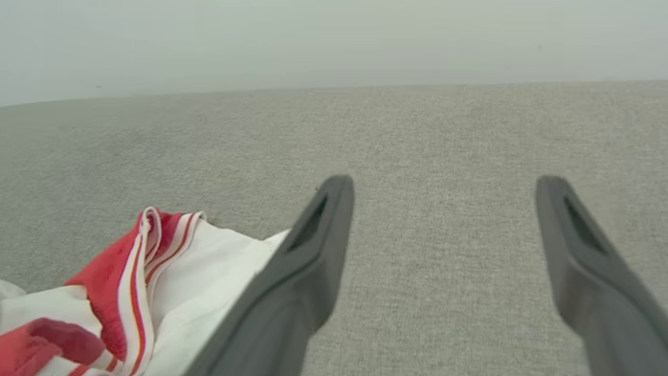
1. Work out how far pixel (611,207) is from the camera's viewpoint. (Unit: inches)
~10.4 in
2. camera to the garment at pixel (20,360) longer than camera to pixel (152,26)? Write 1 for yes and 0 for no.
0
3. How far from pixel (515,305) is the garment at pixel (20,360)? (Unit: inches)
~8.5 in
